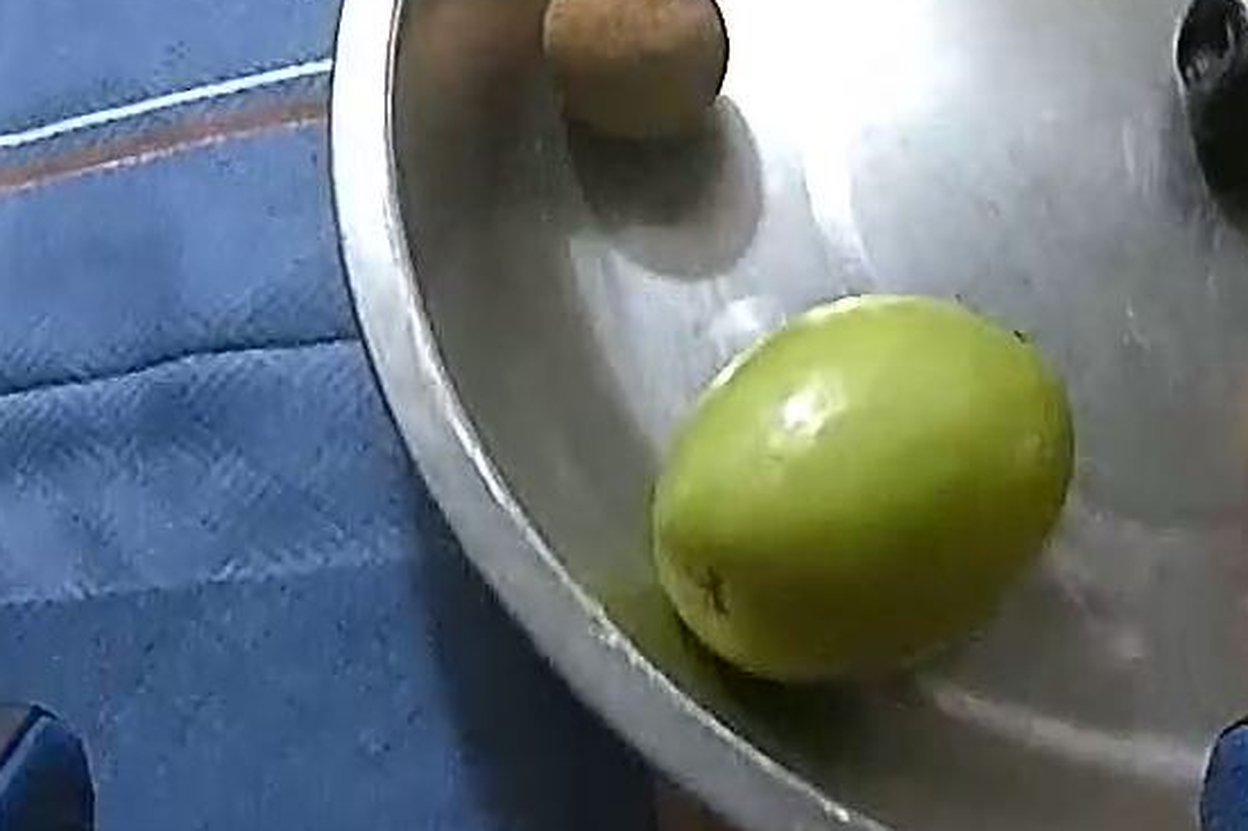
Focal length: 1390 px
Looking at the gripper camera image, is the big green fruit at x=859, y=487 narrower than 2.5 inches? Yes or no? Yes
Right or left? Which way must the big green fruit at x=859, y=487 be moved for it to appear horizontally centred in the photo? Left
